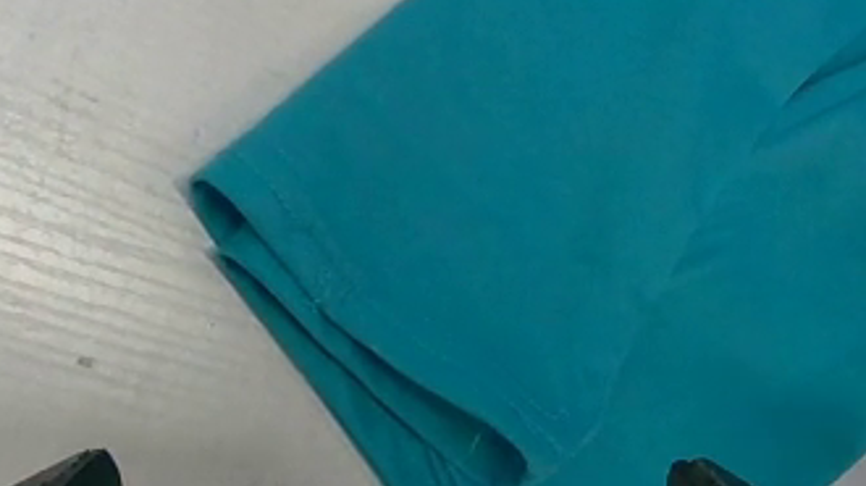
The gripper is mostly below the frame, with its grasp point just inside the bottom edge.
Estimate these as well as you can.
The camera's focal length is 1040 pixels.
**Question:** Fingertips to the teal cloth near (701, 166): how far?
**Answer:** 7.7 in

